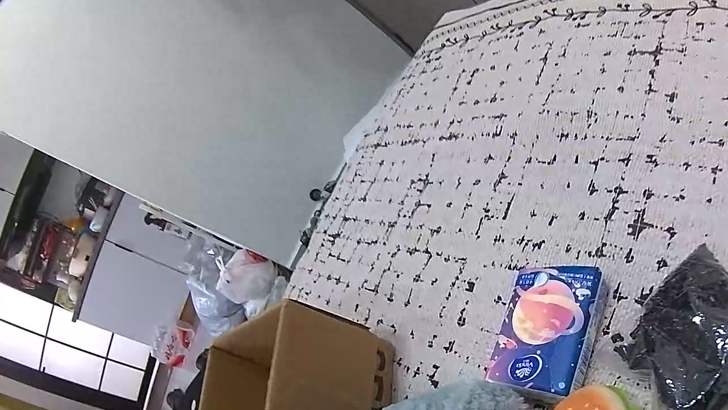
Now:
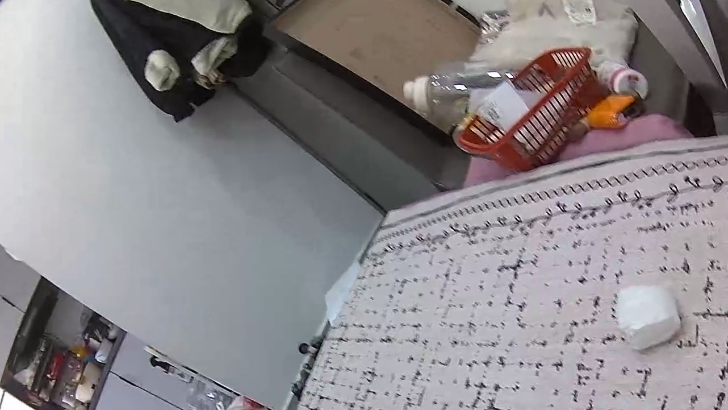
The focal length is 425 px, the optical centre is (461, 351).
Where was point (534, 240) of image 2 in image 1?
[677, 29]
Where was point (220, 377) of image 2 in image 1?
[220, 228]
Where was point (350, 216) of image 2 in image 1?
[376, 56]
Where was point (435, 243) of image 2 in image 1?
[522, 28]
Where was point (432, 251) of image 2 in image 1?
[517, 36]
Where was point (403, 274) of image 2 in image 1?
[473, 63]
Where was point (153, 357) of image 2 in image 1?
[147, 215]
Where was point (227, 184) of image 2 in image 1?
[237, 21]
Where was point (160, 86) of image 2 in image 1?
out of view
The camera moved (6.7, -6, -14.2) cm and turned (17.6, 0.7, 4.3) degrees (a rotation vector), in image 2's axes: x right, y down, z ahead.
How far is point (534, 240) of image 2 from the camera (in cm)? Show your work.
In image 1: (677, 29)
Lens distortion: too large to triangulate
Depth by eye ≈ 42.4 cm
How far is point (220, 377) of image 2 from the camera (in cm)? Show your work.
In image 1: (220, 228)
Lens distortion: too large to triangulate
Depth by eye ≈ 131.1 cm
